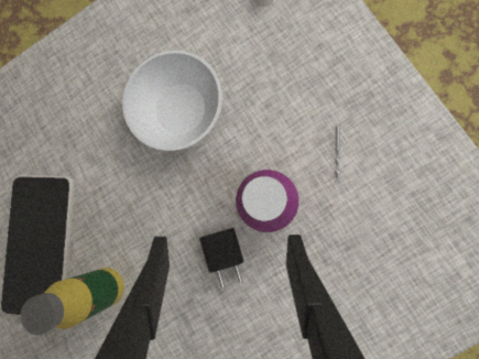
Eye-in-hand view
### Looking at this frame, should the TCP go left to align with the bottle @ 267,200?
no

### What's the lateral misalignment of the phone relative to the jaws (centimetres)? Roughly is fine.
21 centimeters left

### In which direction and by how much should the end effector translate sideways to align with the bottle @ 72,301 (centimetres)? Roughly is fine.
13 centimeters left

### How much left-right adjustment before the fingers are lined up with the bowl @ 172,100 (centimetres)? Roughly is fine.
6 centimeters left

